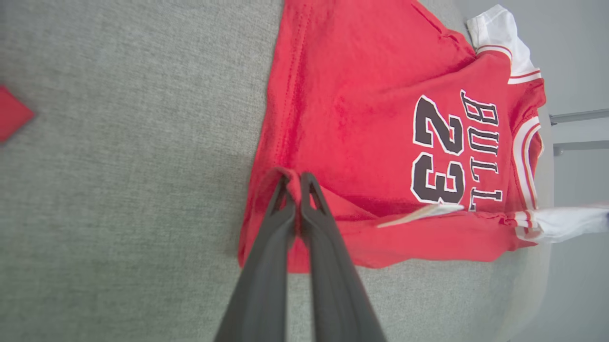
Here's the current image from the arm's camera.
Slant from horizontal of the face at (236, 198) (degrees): 0 deg
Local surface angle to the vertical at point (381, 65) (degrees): 88 deg
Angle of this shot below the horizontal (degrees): 61 deg
